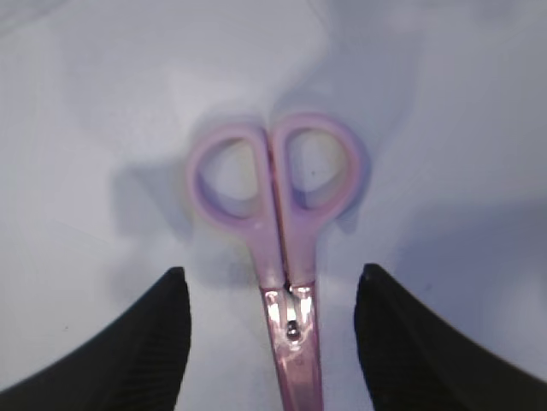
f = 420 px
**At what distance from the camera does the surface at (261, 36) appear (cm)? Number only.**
11.8

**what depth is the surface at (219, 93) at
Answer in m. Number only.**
0.122

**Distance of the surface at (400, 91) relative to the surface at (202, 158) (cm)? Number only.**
6.2

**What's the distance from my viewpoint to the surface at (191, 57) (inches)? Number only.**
4.7

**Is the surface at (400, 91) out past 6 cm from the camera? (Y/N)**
Y

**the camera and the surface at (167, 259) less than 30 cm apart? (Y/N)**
Y

